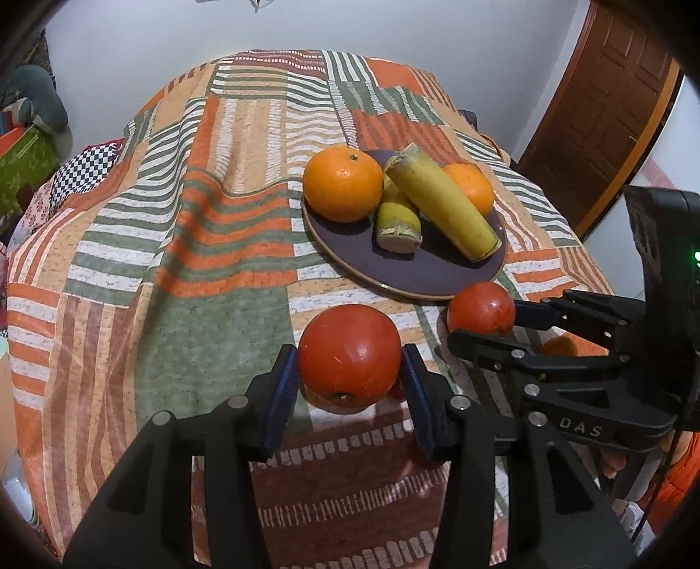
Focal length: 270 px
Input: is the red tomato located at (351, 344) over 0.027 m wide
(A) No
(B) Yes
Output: B
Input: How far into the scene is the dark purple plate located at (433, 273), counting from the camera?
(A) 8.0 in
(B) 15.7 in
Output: A
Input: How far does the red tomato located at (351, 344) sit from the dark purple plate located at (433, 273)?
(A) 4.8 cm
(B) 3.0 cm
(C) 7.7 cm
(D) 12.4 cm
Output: D
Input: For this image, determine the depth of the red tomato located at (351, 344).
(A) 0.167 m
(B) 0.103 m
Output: B
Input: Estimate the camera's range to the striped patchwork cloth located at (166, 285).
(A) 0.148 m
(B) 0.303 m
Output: A
